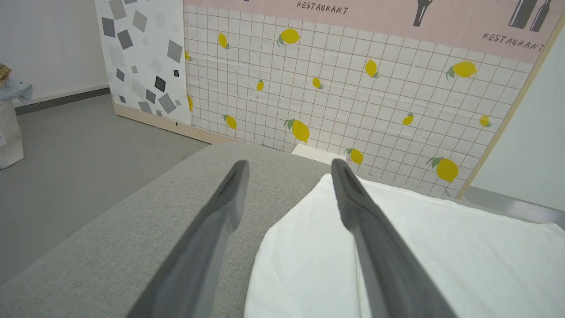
(1) In this picture, how far from the camera is point (x=144, y=157)? Answer in a sentence.
Solution: The camera is 40.8 inches from point (x=144, y=157).
(2) I want the depth gap: how far behind point (x=435, y=66) is point (x=210, y=130)? Tell me briefly.
Solution: 16.8 inches, approximately.
(3) Estimate the camera's range to point (x=499, y=33). Tell me briefly.
Solution: Approximately 24.3 inches.
(4) What's the distance from my viewpoint to point (x=204, y=157)? Answer in a sentence.
Solution: I'd estimate 16.6 inches.
